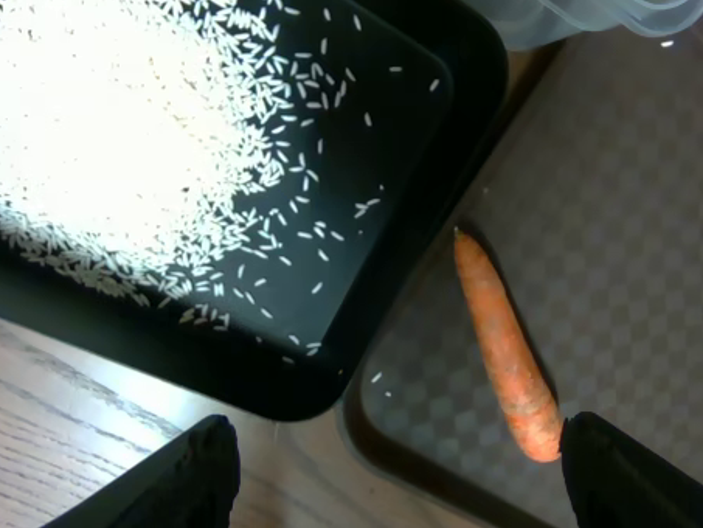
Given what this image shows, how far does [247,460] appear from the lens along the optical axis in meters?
0.263

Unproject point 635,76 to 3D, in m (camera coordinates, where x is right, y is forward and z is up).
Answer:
(0.148, 0.248, 0.098)

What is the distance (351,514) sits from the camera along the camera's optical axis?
0.278 m

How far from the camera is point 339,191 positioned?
0.784 ft

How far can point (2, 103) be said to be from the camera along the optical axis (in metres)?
0.214

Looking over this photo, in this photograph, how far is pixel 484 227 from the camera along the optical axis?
25.2 cm

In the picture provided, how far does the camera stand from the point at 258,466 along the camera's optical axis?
26.4 centimetres

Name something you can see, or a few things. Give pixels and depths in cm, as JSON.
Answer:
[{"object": "black bin", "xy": [408, 215], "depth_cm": 23.8}]

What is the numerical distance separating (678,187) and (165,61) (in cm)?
26.8

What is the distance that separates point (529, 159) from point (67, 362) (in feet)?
0.789

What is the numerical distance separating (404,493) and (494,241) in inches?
5.85

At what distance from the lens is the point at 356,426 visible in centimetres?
26.4

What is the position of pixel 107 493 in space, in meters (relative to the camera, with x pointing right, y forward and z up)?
(-0.031, 0.067, -0.029)

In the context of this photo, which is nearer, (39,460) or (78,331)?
(78,331)

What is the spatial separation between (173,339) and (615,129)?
244 mm

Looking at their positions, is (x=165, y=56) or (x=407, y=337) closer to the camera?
(x=165, y=56)

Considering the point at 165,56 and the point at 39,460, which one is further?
the point at 39,460

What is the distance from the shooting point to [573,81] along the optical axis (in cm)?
24.4
